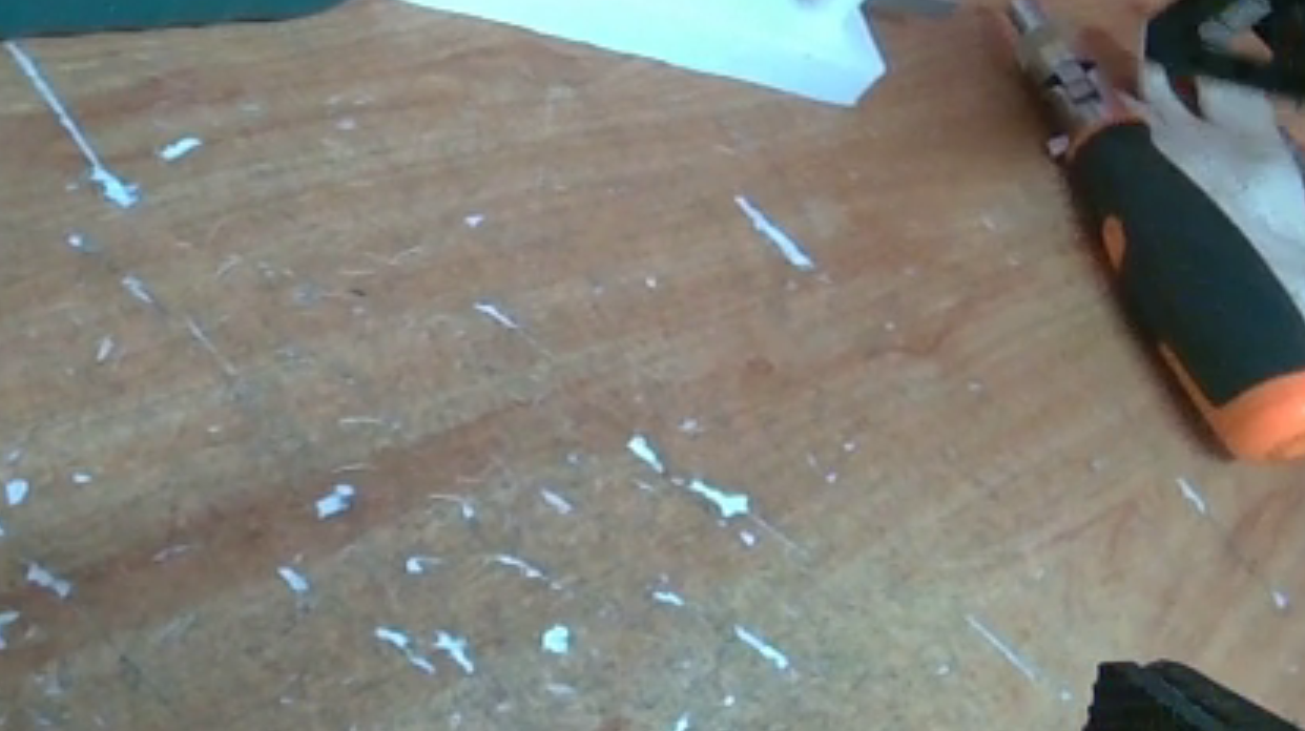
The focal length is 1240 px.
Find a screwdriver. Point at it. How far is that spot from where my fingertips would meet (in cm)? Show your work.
Where the fingertips would meet: pixel (487, 724), depth ~ 9.5 cm
Screwdriver: pixel (1202, 294), depth ~ 35.3 cm
Ahead = object depth - fingertip depth = 35.3 - 9.5 = 25.8 cm
Right of the fingertips ~ 20.9 cm
Down from the fingertips ~ -3.3 cm
Total distance = sqrt(ahead**2 + right**2 + down**2) = sqrt(25.8**2 + 20.9**2 + (-3.3)**2) = 33.4 cm
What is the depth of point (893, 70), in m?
0.41
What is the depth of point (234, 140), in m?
0.27
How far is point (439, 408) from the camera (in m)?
0.25
